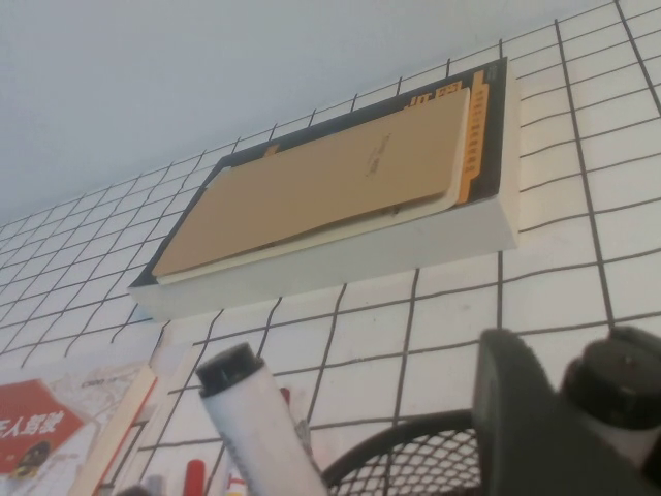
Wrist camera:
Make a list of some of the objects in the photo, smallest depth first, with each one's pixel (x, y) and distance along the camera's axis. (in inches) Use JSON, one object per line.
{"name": "black mesh pen holder", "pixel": [431, 455], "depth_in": 6.2}
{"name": "brown notebook", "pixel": [404, 157], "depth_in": 15.2}

